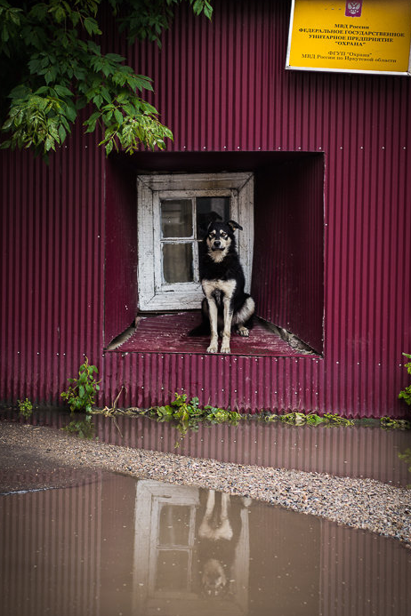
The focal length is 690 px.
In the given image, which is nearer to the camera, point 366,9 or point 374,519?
point 374,519

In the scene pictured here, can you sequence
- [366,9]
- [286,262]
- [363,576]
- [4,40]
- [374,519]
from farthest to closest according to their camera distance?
[286,262], [366,9], [4,40], [374,519], [363,576]

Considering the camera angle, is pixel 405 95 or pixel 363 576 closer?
pixel 363 576

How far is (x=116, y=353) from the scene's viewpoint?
7183 millimetres

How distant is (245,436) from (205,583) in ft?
9.71

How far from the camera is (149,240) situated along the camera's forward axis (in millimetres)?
8749

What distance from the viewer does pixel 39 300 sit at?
23.7 feet

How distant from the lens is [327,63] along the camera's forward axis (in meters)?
6.70

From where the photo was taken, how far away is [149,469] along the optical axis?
201 inches

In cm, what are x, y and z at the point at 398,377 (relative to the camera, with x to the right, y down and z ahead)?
(196, 70, 701)

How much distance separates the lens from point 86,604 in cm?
314

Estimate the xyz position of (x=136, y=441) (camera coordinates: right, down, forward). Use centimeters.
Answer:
(-61, 117, 603)

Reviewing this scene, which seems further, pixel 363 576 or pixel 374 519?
pixel 374 519

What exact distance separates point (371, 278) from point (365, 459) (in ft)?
6.90

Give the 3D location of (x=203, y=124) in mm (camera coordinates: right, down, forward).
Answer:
(-23, -1872, 6968)

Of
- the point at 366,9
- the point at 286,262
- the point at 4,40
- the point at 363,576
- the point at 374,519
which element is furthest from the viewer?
the point at 286,262

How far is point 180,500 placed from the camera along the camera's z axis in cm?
453

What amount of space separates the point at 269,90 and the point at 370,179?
1.36 m

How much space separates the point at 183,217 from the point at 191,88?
2166mm

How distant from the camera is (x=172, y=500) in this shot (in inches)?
177

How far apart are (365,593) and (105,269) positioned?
4614 millimetres

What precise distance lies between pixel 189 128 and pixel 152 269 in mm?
2340

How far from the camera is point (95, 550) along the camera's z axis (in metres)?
3.73
